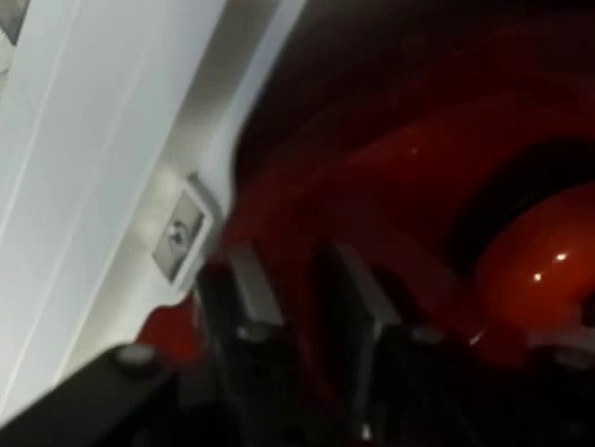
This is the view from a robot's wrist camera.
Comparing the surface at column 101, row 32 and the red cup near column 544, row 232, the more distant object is the red cup near column 544, row 232.
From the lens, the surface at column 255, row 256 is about 0.164 meters away.
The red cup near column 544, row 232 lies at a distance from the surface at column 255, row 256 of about 0.090 meters.
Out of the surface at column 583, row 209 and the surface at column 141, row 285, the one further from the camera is the surface at column 583, row 209.
